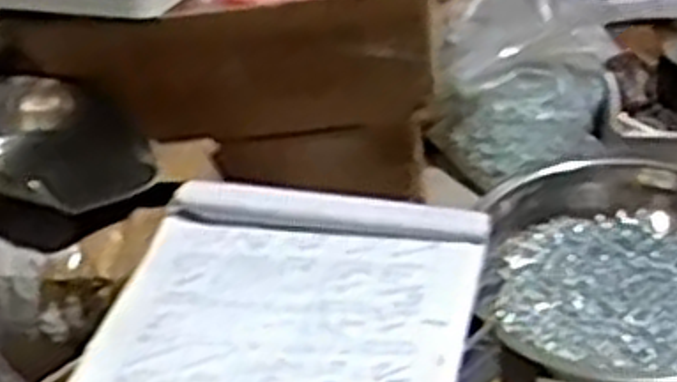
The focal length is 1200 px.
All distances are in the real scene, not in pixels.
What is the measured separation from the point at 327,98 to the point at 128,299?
24.5cm

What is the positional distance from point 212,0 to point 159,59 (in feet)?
0.239

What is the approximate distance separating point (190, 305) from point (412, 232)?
15.1 centimetres

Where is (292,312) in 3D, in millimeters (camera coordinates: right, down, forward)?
(-28, 73, 734)

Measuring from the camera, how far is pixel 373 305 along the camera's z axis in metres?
0.733

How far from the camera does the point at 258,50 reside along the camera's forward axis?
0.893 m

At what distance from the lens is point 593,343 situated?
0.900m

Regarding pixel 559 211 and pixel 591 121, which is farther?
pixel 591 121

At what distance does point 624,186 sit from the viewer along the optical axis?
98.0 cm

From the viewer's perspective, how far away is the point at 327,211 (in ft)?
2.647

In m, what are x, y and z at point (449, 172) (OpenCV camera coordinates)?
(0.102, -0.017, 1.100)

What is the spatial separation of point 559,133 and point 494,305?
0.212m

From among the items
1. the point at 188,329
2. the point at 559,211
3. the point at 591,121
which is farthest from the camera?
the point at 591,121

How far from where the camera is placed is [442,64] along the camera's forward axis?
1071 mm

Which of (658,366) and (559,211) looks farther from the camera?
(559,211)

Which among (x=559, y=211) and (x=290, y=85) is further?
(x=559, y=211)

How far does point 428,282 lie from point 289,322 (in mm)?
90

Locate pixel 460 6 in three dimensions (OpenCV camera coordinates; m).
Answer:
(0.113, -0.171, 1.105)

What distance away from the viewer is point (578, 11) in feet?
3.513

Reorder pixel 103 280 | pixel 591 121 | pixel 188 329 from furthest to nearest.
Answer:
pixel 591 121 → pixel 103 280 → pixel 188 329

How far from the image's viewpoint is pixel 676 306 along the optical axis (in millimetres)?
921

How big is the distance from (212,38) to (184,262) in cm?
18.6

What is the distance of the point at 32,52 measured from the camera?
92.4 centimetres
